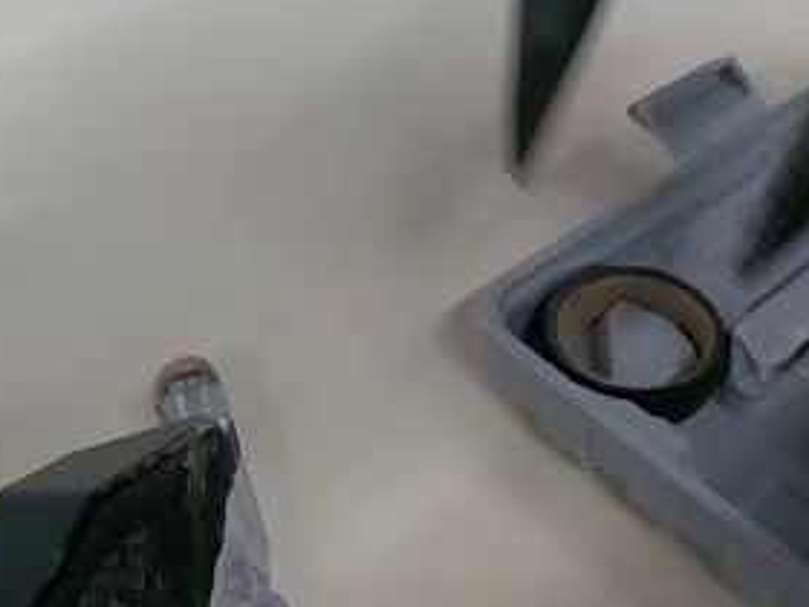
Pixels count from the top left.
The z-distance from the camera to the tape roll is 0.25 m.
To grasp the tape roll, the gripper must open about 0.04 m.
